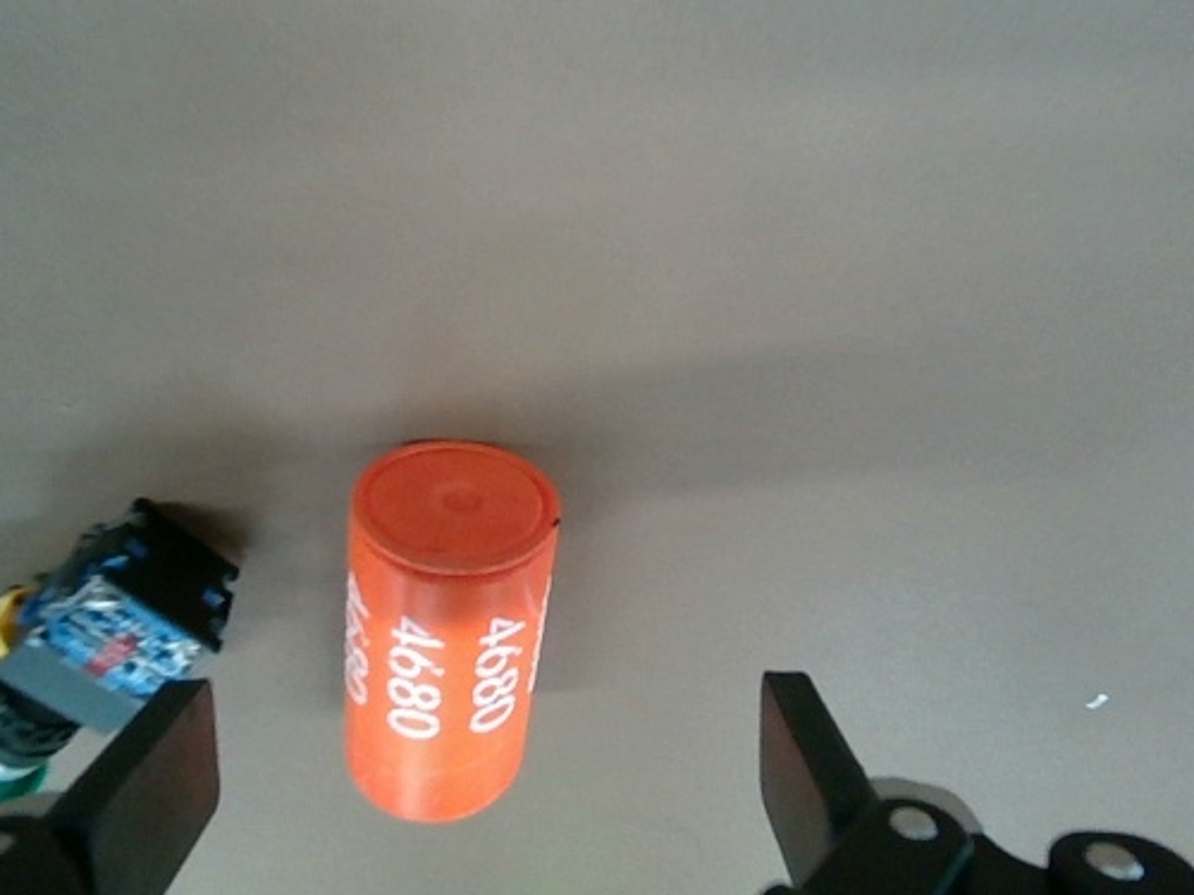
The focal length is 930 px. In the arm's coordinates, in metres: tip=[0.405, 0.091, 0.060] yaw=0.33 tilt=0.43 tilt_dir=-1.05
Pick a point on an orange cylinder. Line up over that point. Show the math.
Orange cylinder: pixel (452, 526)
Spot straight below the gripper: (488, 581)
Offset right in the image ≈ -0.007 m
Offset up in the image ≈ 0.004 m
Image right, in the arm's axes = (cos(yaw), sin(yaw)) = (cos(0.33), sin(0.33)) = (0.946, 0.324)
Image up, in the arm's axes = (-sin(yaw), cos(yaw)) = (-0.324, 0.946)
Move = offset right * image right + offset up * image up = -0.007 * (0.946, 0.324) + 0.004 * (-0.324, 0.946) = (-0.008, 0.002) m
Goal = tip + move = (0.405, 0.091) + (-0.008, 0.002) = (0.397, 0.093) m
Length of the move = sqrt((-0.008)^2 + 0.002^2) = 0.008 m
Lined up before moving (within 0.02 m)? 0.008 < 0.02, so yes
